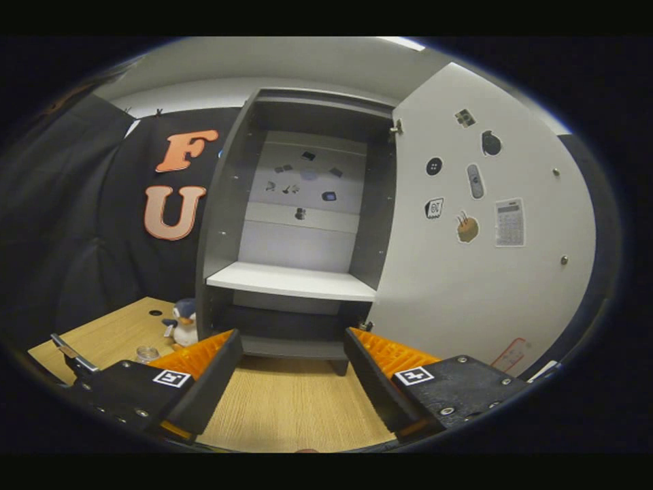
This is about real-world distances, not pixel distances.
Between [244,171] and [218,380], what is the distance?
61.3cm

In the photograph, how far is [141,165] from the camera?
0.759m

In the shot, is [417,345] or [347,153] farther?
[347,153]

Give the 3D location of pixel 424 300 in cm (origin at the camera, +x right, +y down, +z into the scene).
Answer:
(15.9, 9.6, 30.8)

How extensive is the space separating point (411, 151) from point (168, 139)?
1.162 metres

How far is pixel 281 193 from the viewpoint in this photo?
74.4 cm

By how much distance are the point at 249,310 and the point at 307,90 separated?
2.918 ft

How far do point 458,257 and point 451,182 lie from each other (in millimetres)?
126

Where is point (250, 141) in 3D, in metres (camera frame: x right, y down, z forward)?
(-0.206, -0.346, 0.534)

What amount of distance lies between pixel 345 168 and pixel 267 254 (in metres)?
0.474

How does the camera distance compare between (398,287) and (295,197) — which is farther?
(295,197)

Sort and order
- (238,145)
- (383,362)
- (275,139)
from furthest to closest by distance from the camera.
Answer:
(275,139) > (238,145) > (383,362)

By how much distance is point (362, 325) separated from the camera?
1.670 ft

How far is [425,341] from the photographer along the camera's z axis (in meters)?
0.275

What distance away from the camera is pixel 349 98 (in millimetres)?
506

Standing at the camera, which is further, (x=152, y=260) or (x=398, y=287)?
(x=152, y=260)

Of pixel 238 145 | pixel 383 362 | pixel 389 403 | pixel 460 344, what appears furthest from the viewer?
pixel 238 145

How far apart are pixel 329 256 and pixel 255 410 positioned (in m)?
0.609

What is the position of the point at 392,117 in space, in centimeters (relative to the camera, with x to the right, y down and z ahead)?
(21.2, -41.6, 50.9)

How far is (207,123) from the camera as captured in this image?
2.767 ft

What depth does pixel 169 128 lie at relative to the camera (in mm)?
793

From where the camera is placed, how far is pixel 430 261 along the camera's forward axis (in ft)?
1.027

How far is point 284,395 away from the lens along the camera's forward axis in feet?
1.371
